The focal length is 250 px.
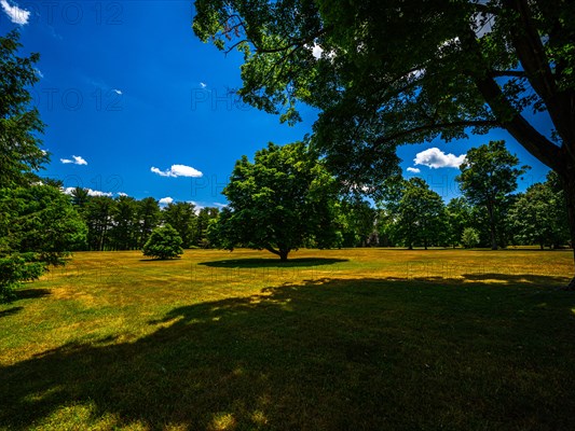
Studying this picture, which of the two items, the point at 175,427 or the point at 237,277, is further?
the point at 237,277

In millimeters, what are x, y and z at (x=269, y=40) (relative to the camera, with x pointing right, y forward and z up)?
(-732, 10436, 7217)

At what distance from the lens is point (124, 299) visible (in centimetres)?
1045

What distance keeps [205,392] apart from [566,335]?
718 cm

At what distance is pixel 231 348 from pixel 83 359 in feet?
9.50

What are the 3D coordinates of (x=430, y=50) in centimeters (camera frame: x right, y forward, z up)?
(324, 556, 373)

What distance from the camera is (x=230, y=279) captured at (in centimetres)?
1475

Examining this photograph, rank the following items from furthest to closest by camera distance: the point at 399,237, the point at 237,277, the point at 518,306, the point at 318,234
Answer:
the point at 399,237 → the point at 318,234 → the point at 237,277 → the point at 518,306

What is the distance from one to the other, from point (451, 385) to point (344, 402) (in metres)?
1.67

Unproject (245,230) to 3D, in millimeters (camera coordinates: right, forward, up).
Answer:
(-3983, 24405, -1404)

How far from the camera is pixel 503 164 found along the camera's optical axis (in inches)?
1575

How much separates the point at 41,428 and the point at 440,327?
730cm

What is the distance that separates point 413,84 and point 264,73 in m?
6.38

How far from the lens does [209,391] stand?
377 cm

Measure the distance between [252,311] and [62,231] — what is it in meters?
8.92

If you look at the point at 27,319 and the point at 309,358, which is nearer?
the point at 309,358

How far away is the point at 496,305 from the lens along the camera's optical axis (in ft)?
24.4

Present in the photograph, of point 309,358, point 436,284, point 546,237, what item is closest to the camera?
point 309,358

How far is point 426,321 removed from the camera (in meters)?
6.38

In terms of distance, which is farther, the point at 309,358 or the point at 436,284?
the point at 436,284

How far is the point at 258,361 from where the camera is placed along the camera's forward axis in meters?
4.64

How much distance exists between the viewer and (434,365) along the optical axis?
4.20 m

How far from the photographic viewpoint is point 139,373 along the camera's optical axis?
4.46m
